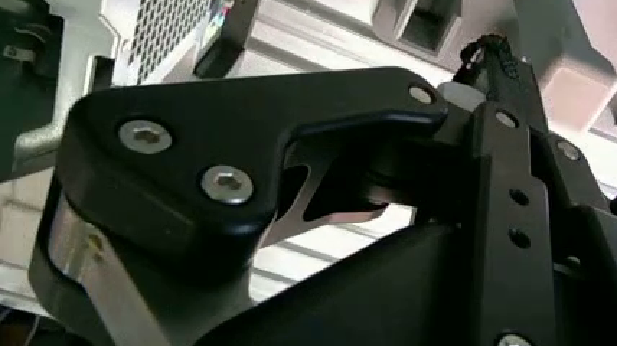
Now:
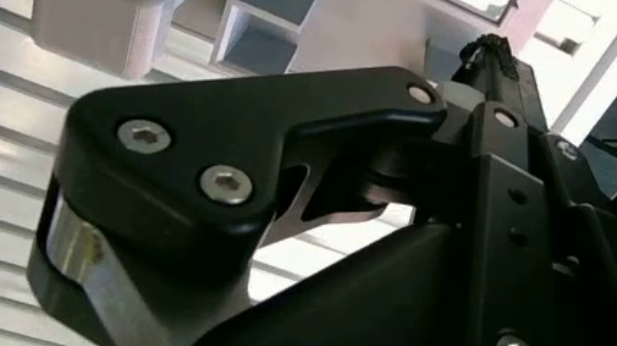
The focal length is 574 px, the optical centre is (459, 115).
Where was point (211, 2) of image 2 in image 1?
hidden
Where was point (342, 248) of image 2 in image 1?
hidden
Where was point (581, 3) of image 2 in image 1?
out of view
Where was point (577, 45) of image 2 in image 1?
out of view
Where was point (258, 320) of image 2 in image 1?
on the gripper
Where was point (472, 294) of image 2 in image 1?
on the gripper
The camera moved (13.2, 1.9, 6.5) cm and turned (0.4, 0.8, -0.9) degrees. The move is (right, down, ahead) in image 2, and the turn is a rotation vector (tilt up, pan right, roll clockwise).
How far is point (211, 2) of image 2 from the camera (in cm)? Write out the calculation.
In image 1: hidden, so can't triangulate
Depth by eye ≈ 29.1 cm
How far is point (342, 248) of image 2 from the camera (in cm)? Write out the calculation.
In image 1: hidden, so can't triangulate
Depth by eye ≈ 39.0 cm
